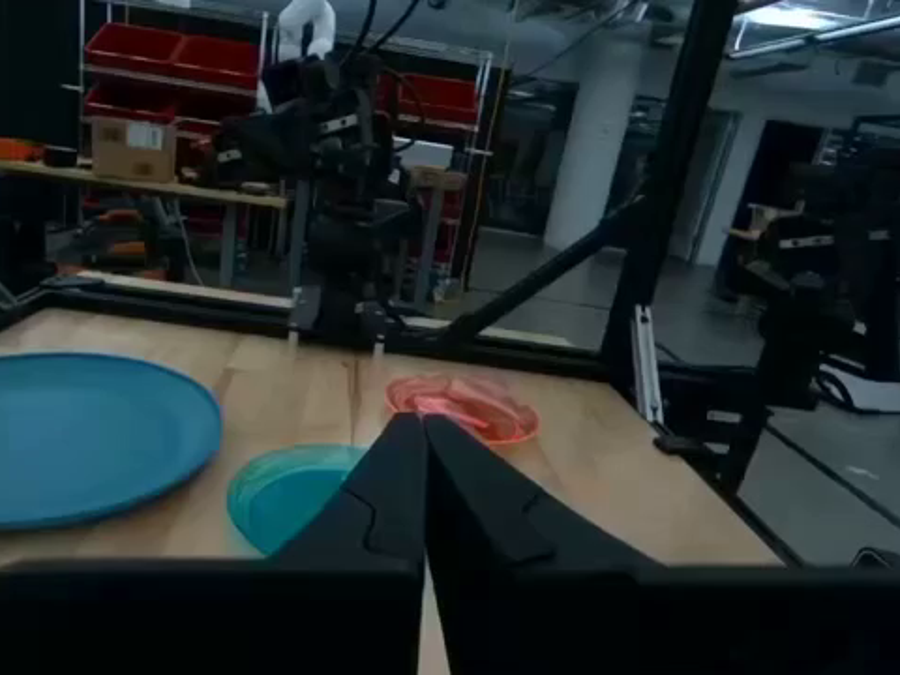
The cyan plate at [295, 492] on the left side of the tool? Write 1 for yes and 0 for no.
1

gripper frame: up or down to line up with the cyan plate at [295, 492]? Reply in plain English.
Shift down.

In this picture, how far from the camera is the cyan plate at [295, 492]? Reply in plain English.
Around 44.0 centimeters.

